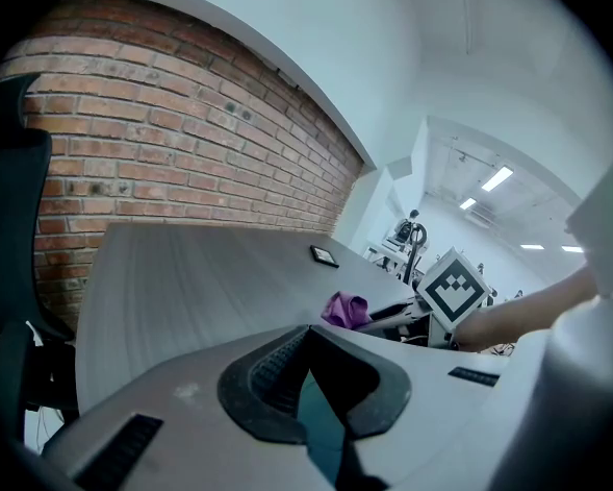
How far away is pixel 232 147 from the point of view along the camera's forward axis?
20.12 inches

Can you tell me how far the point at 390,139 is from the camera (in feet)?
3.511

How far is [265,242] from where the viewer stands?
24.63 inches

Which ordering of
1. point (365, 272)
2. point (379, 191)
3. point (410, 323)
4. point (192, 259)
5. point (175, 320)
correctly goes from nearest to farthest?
point (410, 323) → point (175, 320) → point (192, 259) → point (365, 272) → point (379, 191)

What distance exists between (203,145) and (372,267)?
3.281 feet

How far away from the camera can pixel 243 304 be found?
292mm

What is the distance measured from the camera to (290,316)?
1.045ft

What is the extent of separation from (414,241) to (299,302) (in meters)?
1.104

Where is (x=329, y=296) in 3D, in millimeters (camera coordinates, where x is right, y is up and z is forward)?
(68, -150, 446)

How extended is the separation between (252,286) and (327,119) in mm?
925

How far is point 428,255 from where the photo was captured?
4.686 meters

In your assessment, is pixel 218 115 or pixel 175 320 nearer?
pixel 175 320

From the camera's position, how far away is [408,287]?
0.835 m

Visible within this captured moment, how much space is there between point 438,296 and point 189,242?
0.556 m

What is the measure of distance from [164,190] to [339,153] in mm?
998

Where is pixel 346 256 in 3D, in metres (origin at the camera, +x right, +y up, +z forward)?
(0.225, -0.065, 0.876)

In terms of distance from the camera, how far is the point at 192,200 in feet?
1.633

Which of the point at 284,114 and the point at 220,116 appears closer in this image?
the point at 220,116

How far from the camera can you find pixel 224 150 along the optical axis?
0.496 meters

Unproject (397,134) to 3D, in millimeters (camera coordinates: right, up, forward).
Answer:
(742, 908, 1037)

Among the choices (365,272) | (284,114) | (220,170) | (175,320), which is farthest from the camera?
(365,272)

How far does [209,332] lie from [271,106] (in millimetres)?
774

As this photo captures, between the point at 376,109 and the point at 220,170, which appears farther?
the point at 376,109
